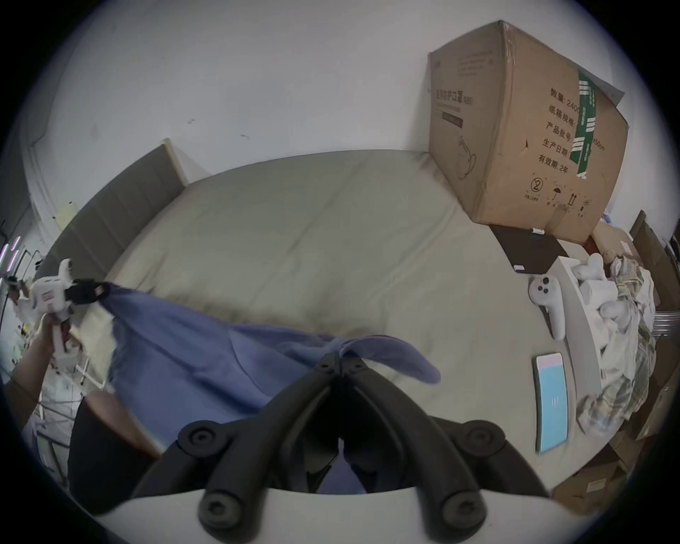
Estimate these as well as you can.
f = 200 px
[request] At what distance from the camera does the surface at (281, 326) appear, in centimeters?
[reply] 30.4 centimeters.
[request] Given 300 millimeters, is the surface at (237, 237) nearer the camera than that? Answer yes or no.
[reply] No.
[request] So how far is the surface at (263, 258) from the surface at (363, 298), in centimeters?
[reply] 23.3 centimeters.
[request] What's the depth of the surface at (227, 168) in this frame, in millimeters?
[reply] 995 millimeters.
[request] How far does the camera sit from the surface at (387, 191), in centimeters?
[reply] 54.0 centimeters.
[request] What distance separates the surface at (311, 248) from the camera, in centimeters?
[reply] 41.4 centimeters.
